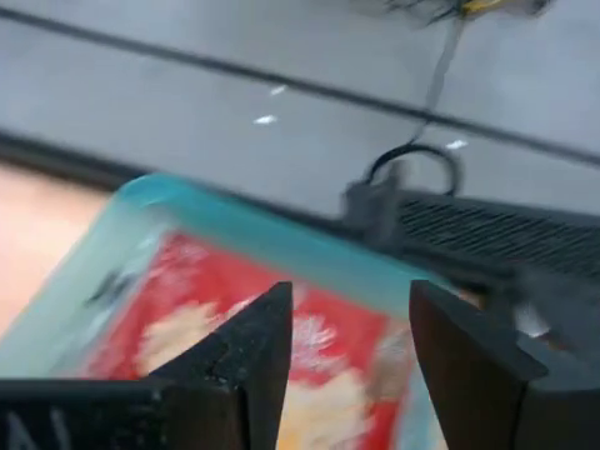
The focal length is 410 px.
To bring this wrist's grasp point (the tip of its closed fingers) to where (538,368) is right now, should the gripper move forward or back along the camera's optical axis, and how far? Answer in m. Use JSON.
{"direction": "back", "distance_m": 0.049}

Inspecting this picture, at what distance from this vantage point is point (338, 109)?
3.989 feet

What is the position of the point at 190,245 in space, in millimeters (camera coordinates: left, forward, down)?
(58, 216, 11)

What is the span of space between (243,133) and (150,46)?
0.46m

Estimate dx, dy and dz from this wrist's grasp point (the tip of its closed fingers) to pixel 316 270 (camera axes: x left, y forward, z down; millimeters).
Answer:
(5, 108, 5)

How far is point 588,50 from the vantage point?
4.504 ft

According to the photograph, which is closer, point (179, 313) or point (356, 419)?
point (356, 419)

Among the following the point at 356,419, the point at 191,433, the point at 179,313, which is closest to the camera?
the point at 191,433

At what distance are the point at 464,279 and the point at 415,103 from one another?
108.5 cm

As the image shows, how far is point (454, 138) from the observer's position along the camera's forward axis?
1129mm

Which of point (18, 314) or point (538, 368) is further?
point (18, 314)

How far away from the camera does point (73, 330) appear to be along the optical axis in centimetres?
19.0

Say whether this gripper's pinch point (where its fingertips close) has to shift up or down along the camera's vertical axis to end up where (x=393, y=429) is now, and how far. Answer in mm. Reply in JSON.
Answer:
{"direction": "down", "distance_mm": 74}

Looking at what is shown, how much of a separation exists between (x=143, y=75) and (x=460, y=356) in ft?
4.39

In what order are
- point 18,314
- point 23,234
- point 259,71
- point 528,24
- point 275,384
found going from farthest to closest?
point 528,24
point 259,71
point 23,234
point 18,314
point 275,384

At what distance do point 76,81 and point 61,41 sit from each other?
20.4 centimetres

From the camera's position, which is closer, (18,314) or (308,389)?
(308,389)

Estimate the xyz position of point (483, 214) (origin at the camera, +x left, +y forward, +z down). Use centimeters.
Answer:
(-13.4, 29.1, -0.8)

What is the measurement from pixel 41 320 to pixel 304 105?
1110 mm

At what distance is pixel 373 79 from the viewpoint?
126.6 cm

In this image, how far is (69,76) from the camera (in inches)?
47.28

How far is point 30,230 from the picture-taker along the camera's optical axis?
27.4cm

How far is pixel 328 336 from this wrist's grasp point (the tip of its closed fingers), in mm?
96

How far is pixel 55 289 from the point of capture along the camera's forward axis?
192mm

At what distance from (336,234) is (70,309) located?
15.4 cm

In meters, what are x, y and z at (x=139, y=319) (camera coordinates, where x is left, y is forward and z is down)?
(0.078, 0.197, 0.046)

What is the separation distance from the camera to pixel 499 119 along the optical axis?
3.823 ft
